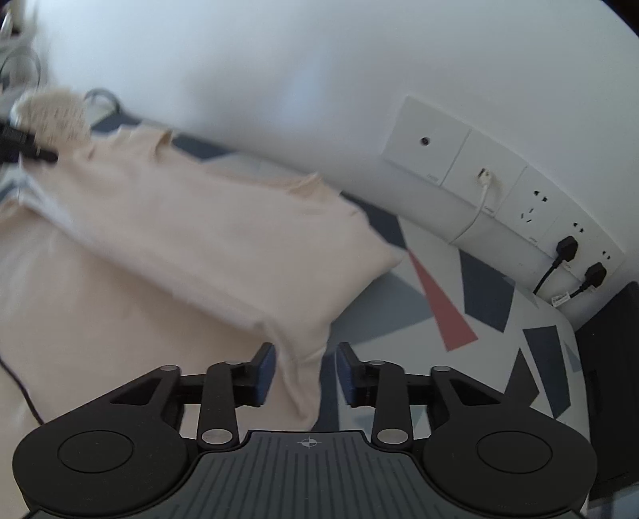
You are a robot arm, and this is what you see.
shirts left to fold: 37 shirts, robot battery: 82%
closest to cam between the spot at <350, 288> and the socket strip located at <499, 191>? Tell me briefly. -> The spot at <350, 288>, I think.
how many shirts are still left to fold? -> 37 shirts
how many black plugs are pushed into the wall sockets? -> there are two black plugs in the sockets.
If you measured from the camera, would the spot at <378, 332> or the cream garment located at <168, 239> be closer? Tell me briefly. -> The cream garment located at <168, 239> is closest.
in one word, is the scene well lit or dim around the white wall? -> dim
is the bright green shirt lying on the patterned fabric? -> the shirt lying there is actually cream, not bright green.
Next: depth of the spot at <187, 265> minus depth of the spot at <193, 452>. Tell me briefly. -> The gap is 15 cm.
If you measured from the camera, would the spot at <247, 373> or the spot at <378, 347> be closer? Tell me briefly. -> Should be the spot at <247, 373>.
